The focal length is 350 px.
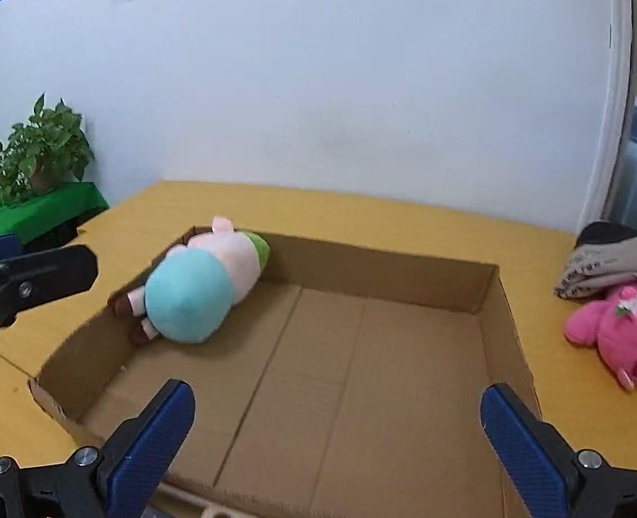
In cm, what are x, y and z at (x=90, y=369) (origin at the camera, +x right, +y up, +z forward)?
(-24.5, -11.3, 30.0)

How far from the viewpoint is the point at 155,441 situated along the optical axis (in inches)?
3.13

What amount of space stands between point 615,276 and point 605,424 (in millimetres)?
270

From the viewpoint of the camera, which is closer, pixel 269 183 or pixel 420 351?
pixel 420 351

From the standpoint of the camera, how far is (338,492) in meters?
0.240

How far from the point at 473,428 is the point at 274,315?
27.8 cm

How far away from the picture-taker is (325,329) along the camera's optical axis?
0.428 meters

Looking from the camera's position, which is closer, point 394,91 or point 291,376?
point 291,376

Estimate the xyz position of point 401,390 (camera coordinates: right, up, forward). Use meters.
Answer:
(0.087, -0.138, 0.343)

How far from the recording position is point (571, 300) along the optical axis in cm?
51.3

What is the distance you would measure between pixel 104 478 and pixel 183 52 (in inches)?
42.14

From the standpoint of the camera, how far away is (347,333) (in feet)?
1.386

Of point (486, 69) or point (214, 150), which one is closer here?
point (486, 69)

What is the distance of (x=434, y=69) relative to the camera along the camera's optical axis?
736mm

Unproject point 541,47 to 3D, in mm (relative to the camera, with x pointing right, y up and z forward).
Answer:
(551, 553, 629)

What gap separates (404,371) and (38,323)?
0.529m

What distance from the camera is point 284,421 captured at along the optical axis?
1.000 feet

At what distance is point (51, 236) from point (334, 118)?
1.018 meters

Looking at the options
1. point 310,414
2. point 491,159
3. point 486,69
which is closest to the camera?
point 310,414

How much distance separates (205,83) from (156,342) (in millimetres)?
784

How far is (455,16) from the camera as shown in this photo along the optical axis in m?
0.655

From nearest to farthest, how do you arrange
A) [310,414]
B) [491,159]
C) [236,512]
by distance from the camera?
[236,512], [310,414], [491,159]

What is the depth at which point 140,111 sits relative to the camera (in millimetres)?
943
